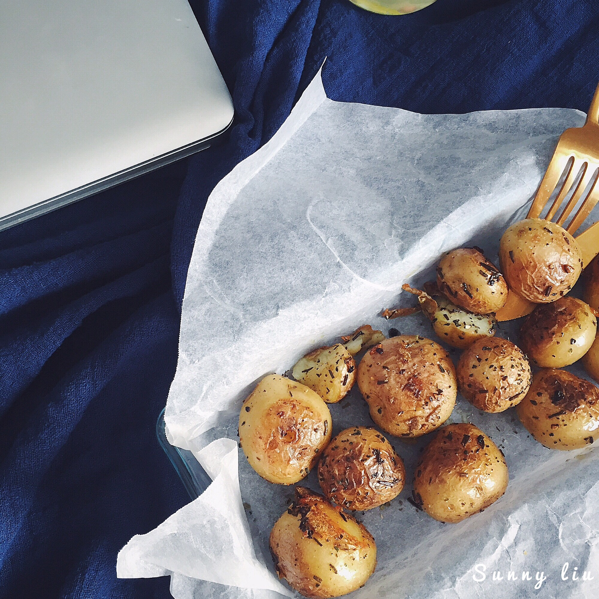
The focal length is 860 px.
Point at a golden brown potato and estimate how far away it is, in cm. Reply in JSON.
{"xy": [283, 429], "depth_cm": 38.9}
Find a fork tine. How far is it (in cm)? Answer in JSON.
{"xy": [548, 183], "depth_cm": 42.2}
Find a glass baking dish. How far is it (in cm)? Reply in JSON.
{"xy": [183, 463], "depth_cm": 41.6}
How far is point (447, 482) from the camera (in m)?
0.391
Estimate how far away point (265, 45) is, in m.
0.429
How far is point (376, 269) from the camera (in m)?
0.409
